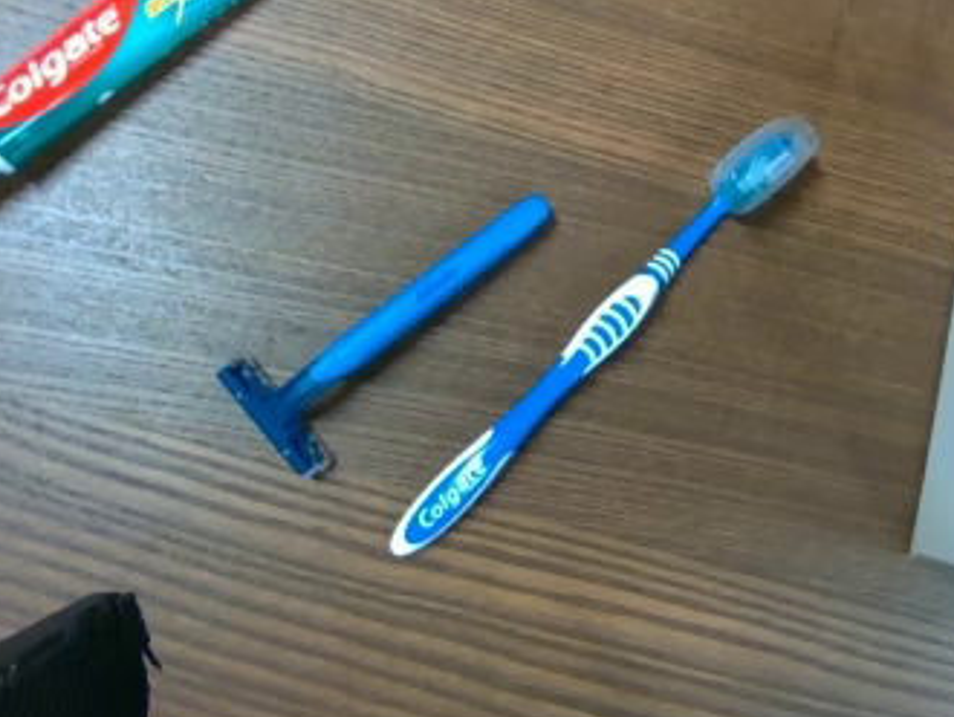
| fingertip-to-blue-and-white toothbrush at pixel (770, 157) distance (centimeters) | 23.1 |
